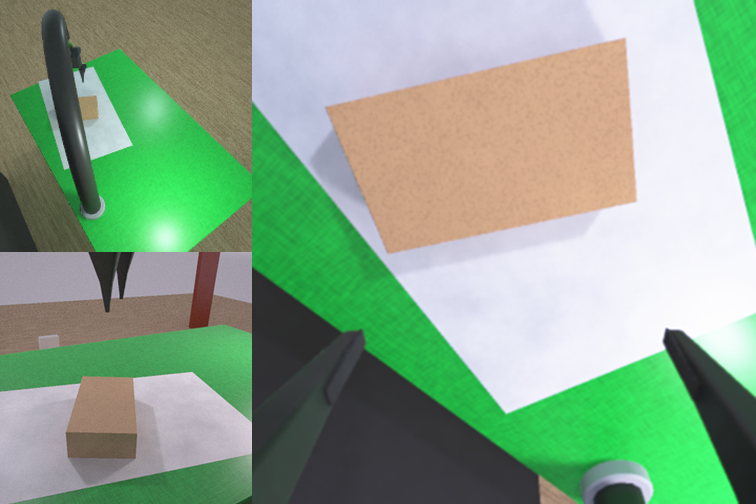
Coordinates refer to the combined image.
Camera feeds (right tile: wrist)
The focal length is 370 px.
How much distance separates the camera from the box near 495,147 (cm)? ~23.6 centimetres
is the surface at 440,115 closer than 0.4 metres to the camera Yes
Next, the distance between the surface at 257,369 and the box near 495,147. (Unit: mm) ~551 millimetres
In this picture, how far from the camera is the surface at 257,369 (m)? ~0.576 metres
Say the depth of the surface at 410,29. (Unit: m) ~0.249 metres
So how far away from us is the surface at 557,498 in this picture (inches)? ~64.9 inches
